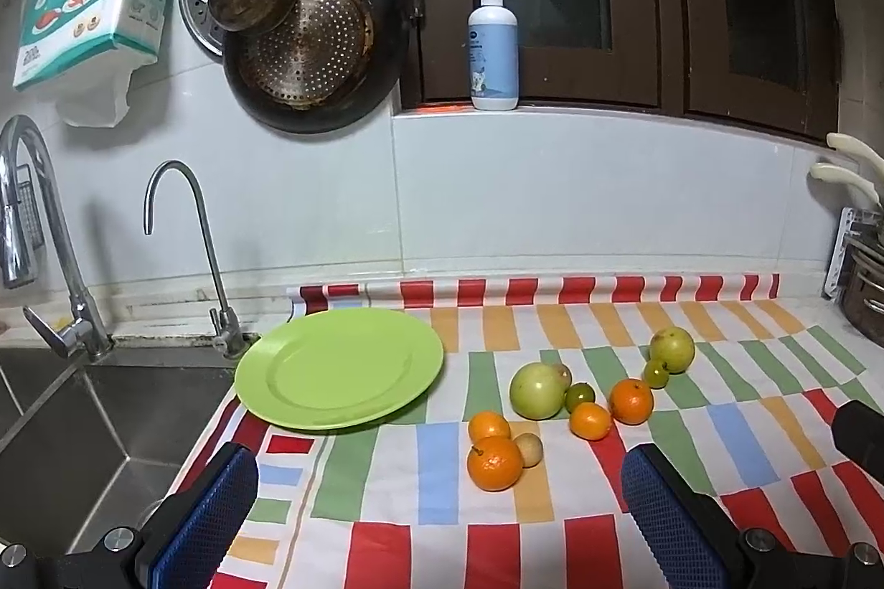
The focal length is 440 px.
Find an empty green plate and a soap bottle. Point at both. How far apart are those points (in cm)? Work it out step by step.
Empty green plate: pixel (341, 369), depth ~ 45.7 cm
Soap bottle: pixel (493, 49), depth ~ 44.7 cm
Offset across the image ~ 40.7 cm
Depth offset = 45.7 - 44.7 = 1.0 cm
Straight-line distance = sqrt(offset across the image**2 + depth offset**2) = sqrt(40.7**2 + 1.0**2) = 40.7 cm
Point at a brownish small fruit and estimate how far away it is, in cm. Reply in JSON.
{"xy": [529, 449], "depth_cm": 32.5}
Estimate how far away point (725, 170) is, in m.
0.493
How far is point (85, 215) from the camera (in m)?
0.538
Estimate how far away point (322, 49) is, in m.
0.405
